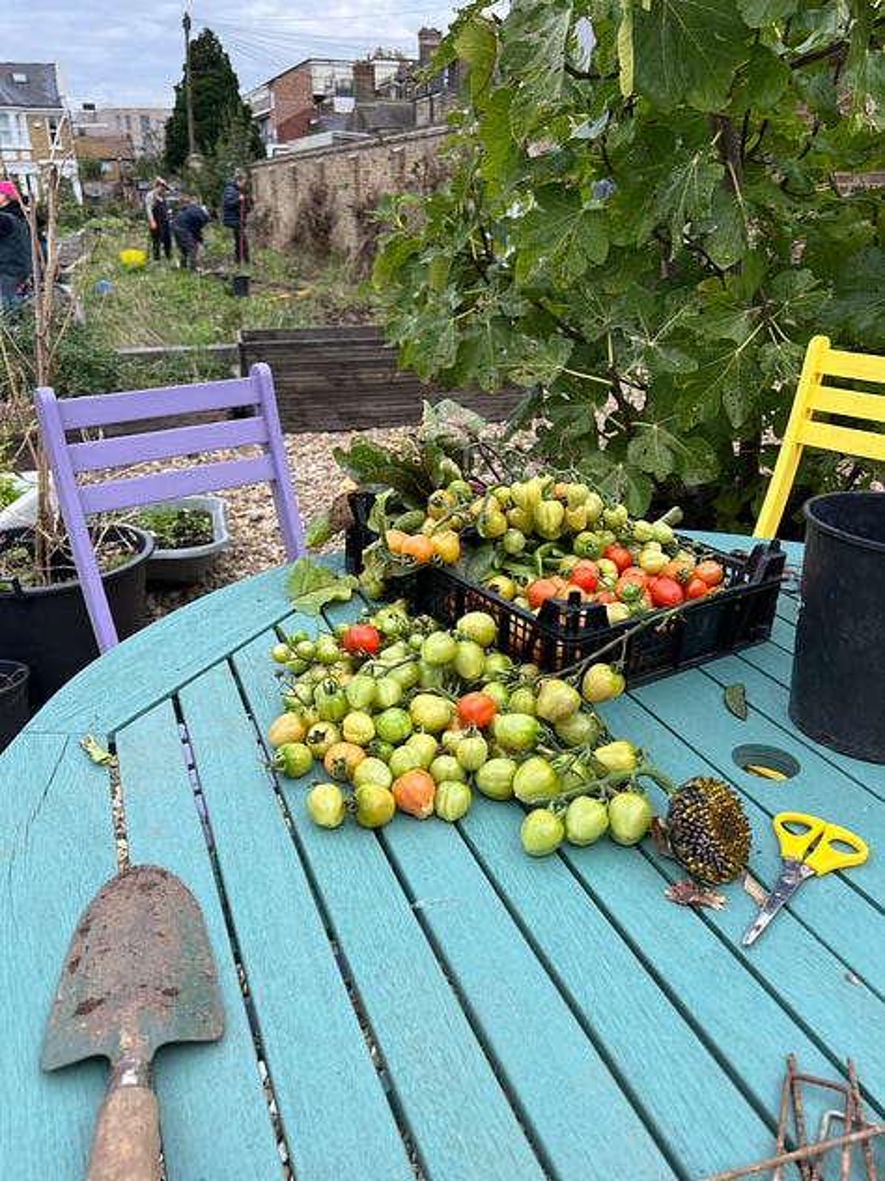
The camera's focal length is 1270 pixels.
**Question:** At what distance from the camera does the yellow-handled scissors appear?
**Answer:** The yellow-handled scissors has a depth from the camera of 97.4 centimetres.

